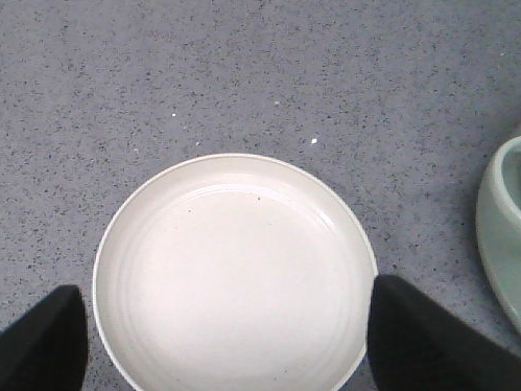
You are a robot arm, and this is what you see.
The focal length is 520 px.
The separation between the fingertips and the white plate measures 25.8 centimeters.
